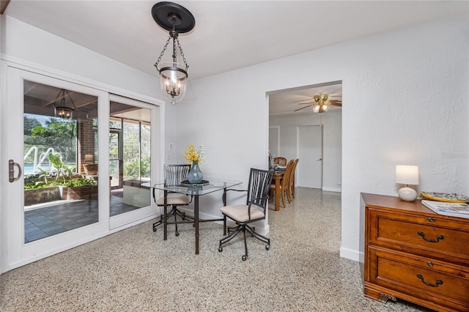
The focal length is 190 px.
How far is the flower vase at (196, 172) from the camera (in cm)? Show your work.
Endpoints: (194, 160), (194, 184)
Physical size ≈ 32.0 cm
Size in pixels = 184 - 160 = 24 px
Depth = focal length · physical size / size in pixels = 190 · 32.0 / 24 = 253.3 cm
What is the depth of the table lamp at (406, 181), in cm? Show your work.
Endpoints: (407, 165), (407, 201)
Physical size ≈ 33.3 cm
Size in pixels = 201 - 165 = 36 px
Depth = focal length · physical size / size in pixels = 190 · 33.3 / 36 = 175.7 cm
